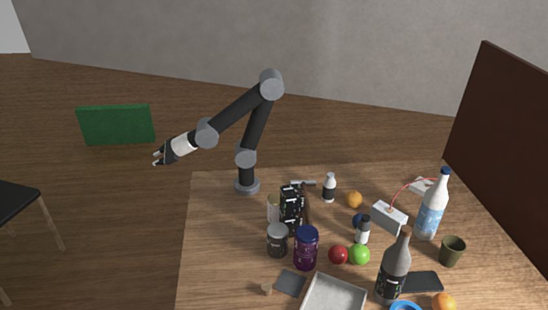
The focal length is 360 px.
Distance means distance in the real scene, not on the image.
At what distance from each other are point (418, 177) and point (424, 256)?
424 mm

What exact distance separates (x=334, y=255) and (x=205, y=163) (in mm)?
1921

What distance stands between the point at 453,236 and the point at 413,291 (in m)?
0.243

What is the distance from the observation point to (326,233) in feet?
4.379

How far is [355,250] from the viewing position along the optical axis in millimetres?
1189

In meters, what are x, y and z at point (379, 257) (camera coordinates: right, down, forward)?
(0.365, 0.356, 1.247)

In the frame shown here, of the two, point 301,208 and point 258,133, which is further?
point 258,133

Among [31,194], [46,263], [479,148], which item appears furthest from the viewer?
[46,263]

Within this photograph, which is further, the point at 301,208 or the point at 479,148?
the point at 479,148

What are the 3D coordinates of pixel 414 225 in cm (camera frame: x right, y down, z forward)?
(52.3, 26.1, 133.5)

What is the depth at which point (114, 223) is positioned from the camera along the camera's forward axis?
236.6cm

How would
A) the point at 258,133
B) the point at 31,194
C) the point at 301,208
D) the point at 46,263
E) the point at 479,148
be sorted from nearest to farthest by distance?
the point at 301,208
the point at 258,133
the point at 479,148
the point at 31,194
the point at 46,263

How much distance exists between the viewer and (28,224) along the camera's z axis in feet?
7.695

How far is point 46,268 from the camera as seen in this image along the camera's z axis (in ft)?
6.766

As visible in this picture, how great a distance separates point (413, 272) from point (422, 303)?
0.105 metres

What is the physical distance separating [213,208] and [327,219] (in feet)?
1.484

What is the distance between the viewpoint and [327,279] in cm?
115.4

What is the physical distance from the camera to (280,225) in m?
1.216

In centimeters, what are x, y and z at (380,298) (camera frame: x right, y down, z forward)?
(32.1, 43.4, 108.3)

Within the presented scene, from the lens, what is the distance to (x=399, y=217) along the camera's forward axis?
4.275 feet

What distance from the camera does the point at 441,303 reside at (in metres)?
1.043

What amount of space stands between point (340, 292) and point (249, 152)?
595 millimetres
